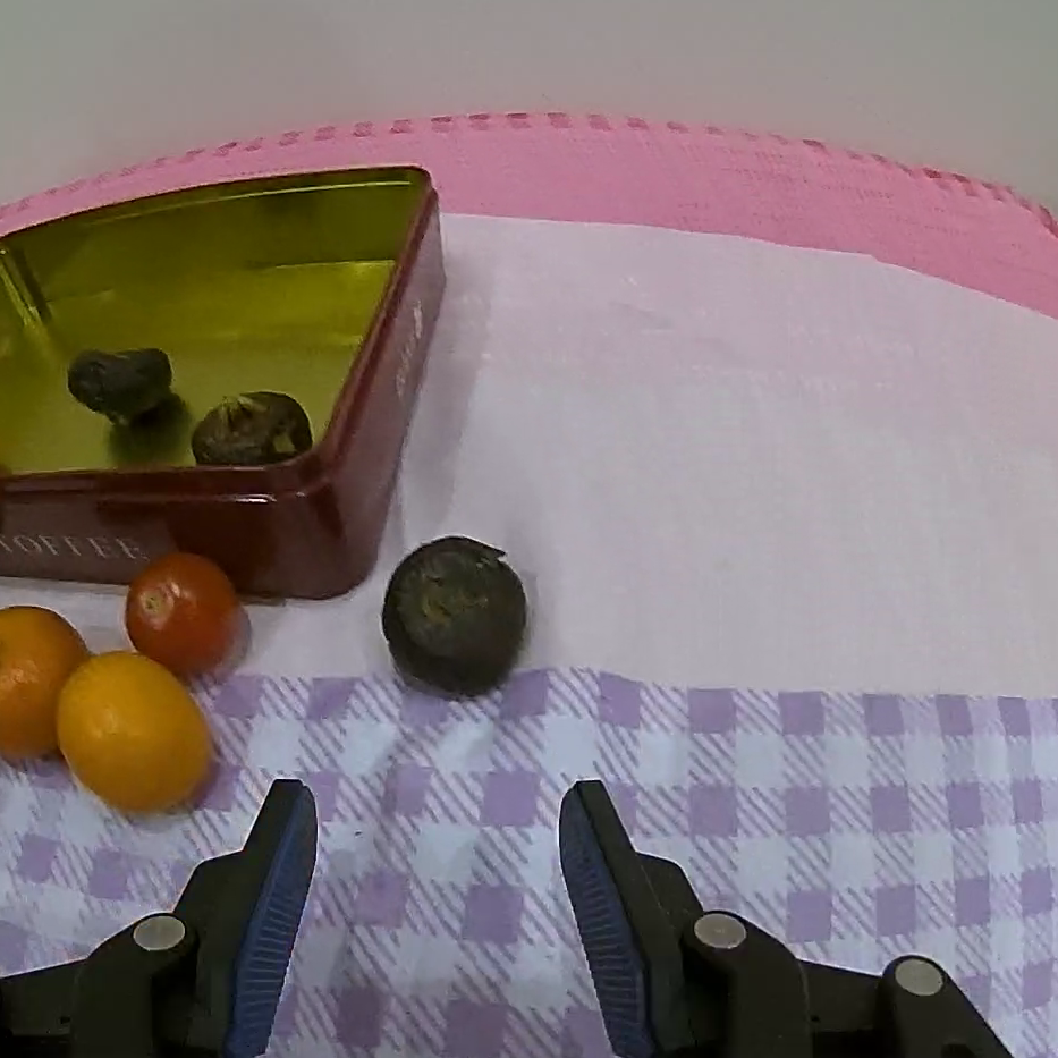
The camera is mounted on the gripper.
How much is the width of the dark shrivelled fruit at (455, 603)? Answer in centimeters. A rough figure will do. 4
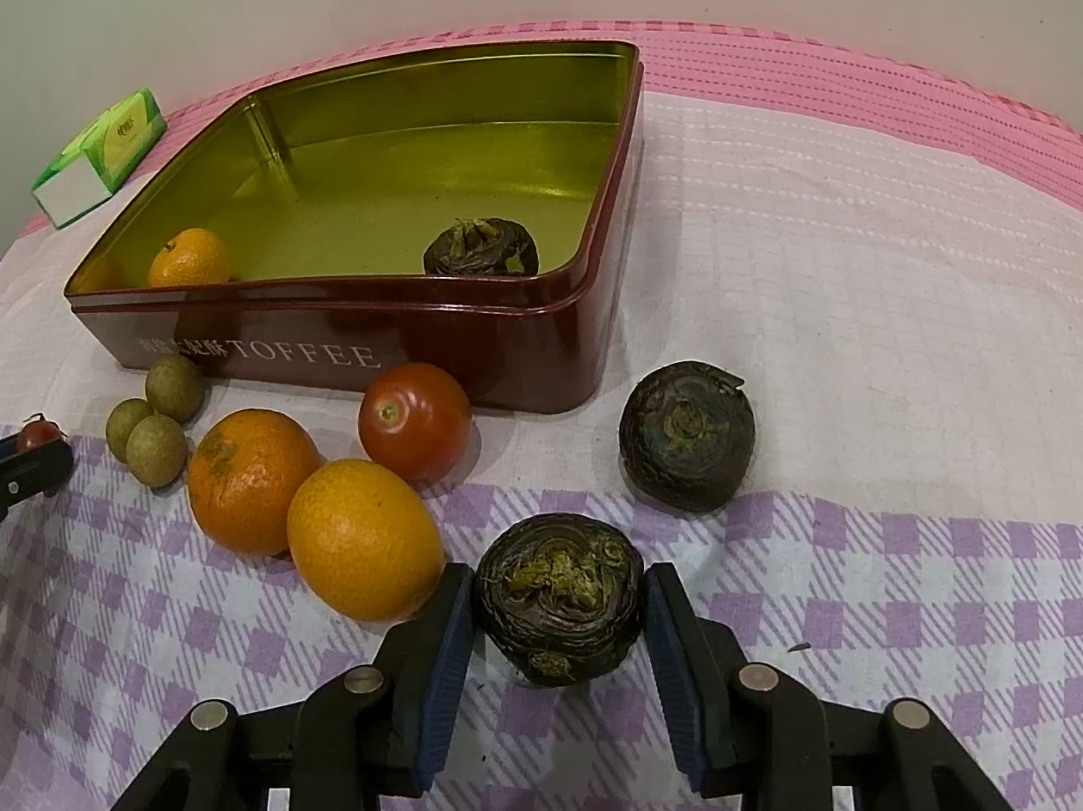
How much is the width of the dark wrinkled fruit at (558, 582)? Answer in centimeters. A rough figure will do. 4
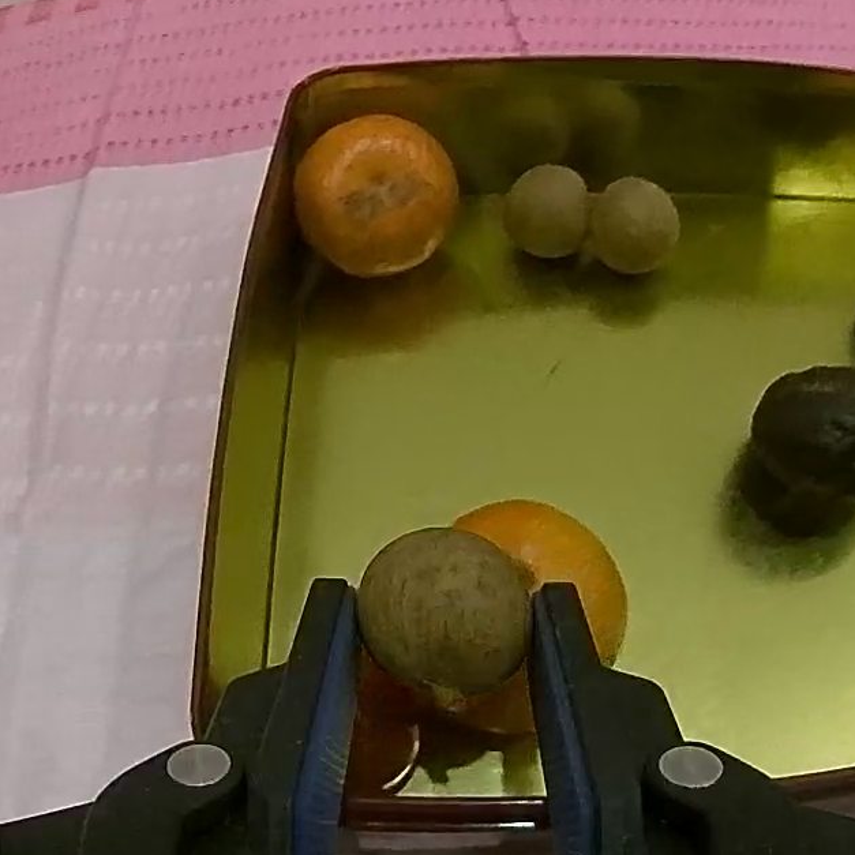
How much is the width of the small olive-green fruit at (544, 212)? Answer in centimeters. A rough figure will do. 2
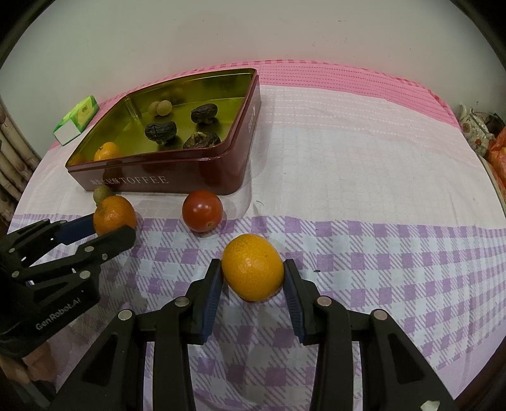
How much is the width of the round fruit at (252, 264)? Answer in centimeters. A rough figure will do. 3
